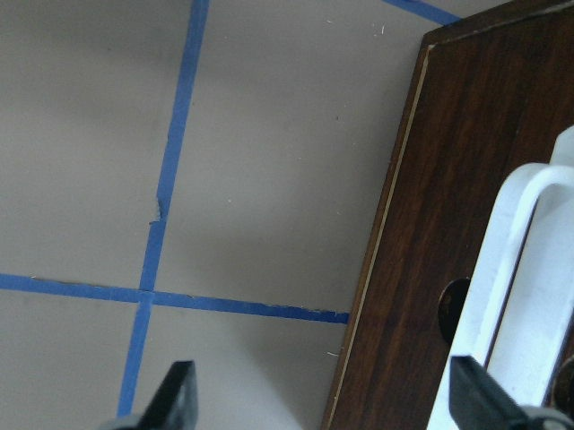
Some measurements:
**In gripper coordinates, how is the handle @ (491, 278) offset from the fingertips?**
Move 0.068 m to the right, 0.034 m up and 0.006 m forward.

